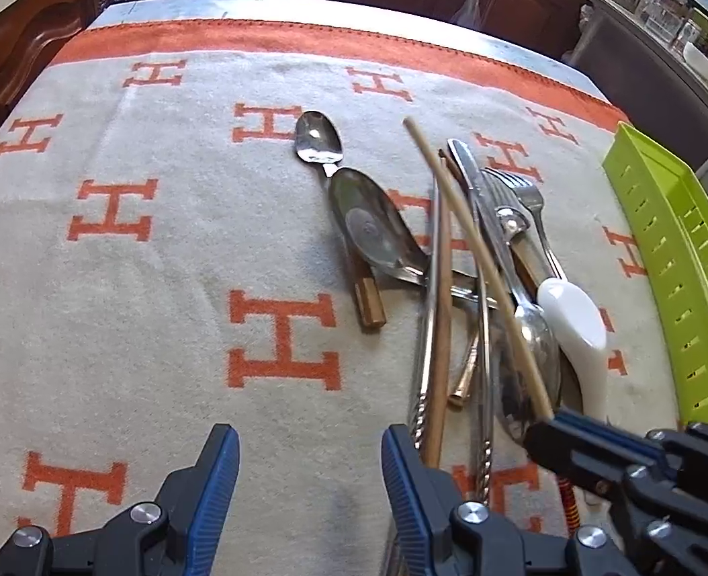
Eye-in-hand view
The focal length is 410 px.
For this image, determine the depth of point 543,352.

181 mm

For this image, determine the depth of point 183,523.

69 mm

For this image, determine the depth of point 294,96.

266 mm

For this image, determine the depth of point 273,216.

203 mm

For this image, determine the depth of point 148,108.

234 mm

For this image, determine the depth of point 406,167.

246 mm

